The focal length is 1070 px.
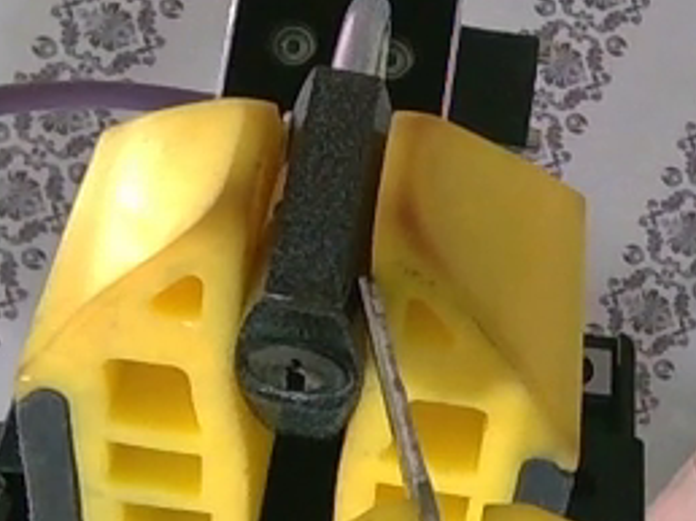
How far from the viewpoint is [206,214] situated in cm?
10.2

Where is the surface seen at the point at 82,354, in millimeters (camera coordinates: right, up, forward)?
(-27, -9, 113)

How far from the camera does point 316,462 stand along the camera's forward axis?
0.162m

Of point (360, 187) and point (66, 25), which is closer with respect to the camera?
point (360, 187)

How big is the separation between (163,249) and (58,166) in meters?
0.601

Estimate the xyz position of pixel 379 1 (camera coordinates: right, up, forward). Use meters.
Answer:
(0.004, 0.031, 0.124)

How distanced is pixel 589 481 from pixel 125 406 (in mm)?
83

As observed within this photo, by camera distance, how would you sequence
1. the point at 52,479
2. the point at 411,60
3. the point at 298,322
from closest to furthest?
the point at 298,322 → the point at 52,479 → the point at 411,60

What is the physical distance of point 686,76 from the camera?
70.6cm

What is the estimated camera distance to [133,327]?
110 mm

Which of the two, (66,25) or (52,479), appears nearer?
(52,479)

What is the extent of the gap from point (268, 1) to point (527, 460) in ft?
0.370

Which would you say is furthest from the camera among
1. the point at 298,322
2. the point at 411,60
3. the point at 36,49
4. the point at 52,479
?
the point at 36,49

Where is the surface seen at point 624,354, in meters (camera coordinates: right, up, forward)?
(0.050, -0.017, 0.190)

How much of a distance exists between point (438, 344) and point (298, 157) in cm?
2.3

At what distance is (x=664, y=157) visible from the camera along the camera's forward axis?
0.709 m

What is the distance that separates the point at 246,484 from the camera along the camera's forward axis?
12.3cm

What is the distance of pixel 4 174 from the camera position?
0.676m

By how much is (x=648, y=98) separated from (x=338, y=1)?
0.553m

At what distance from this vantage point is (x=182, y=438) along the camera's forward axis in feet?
0.391

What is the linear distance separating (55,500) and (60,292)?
1.09 inches

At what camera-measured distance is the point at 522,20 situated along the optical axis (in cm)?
69.4

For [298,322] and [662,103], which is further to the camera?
[662,103]
